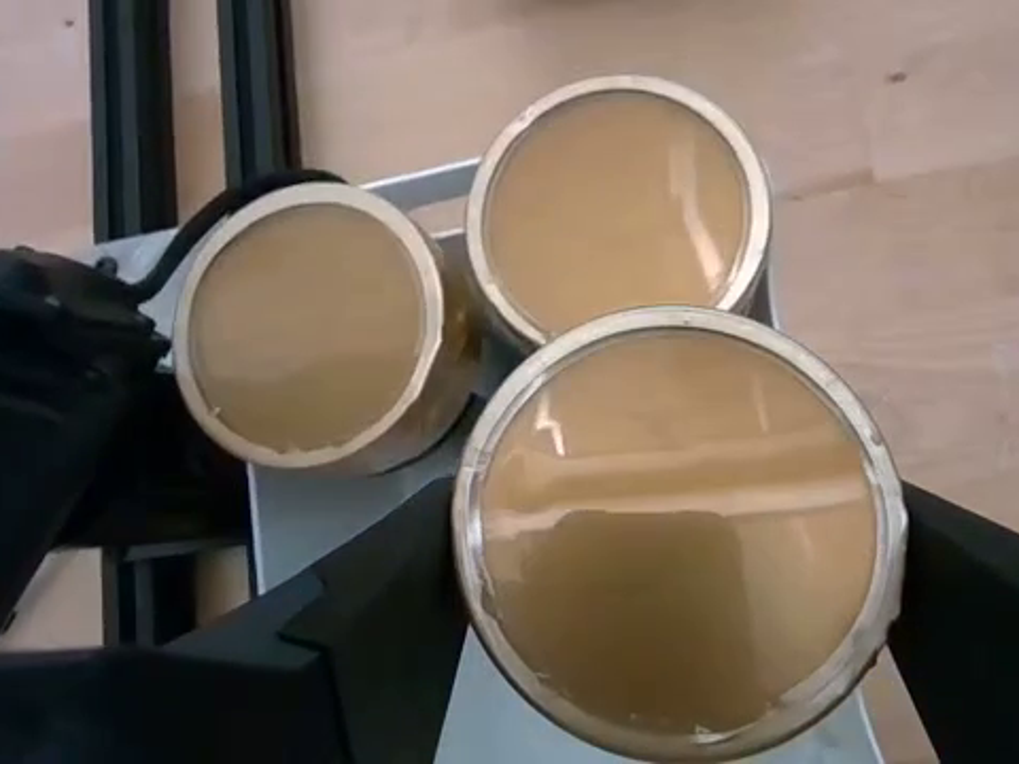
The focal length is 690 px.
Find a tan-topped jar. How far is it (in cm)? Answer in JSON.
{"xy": [325, 338], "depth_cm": 13.6}
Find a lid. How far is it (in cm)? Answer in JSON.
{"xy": [680, 506], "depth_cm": 8.2}
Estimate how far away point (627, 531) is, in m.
0.082
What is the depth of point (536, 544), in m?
0.082
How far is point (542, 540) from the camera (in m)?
0.082
